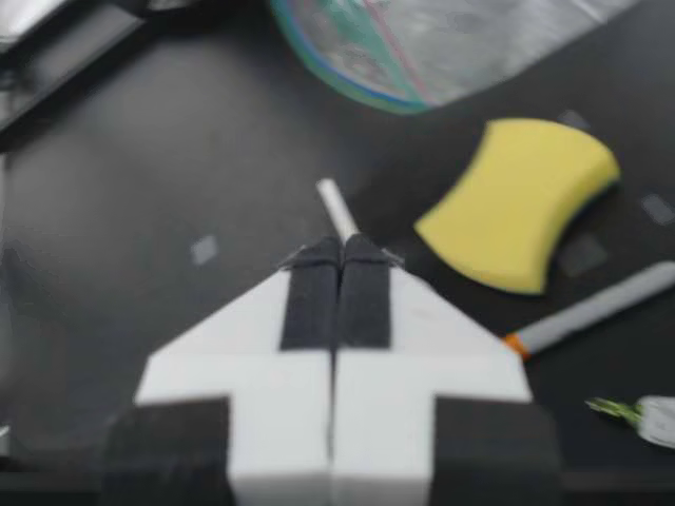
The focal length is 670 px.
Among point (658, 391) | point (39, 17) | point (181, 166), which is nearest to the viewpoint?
point (658, 391)

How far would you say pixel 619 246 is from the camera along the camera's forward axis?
0.349 metres

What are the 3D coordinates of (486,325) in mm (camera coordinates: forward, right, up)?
(365, 83, -34)

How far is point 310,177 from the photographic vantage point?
1.614 feet

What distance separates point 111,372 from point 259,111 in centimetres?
24.4

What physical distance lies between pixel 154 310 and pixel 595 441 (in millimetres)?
323

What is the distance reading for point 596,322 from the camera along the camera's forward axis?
0.336 m

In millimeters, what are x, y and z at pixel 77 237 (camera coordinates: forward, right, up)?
(606, -232, 23)

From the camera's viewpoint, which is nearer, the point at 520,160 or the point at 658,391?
the point at 658,391

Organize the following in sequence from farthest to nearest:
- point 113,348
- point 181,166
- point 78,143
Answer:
point 78,143 → point 181,166 → point 113,348

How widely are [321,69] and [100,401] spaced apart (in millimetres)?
311

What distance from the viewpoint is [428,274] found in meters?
0.396

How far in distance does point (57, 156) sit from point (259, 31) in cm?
25.6

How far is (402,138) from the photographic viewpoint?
467mm

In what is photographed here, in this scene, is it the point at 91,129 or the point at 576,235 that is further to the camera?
the point at 91,129

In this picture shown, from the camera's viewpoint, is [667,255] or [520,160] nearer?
[667,255]

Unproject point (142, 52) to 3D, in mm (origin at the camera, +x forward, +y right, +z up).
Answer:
(733, -209, 230)

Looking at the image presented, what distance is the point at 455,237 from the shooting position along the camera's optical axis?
0.395 m

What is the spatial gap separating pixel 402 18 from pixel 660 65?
0.591 feet

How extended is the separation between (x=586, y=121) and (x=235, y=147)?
0.925ft

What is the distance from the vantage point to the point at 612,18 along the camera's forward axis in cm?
42.8

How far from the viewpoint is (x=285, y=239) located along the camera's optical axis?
1.550 feet

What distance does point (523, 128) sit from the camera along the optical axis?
0.403 m
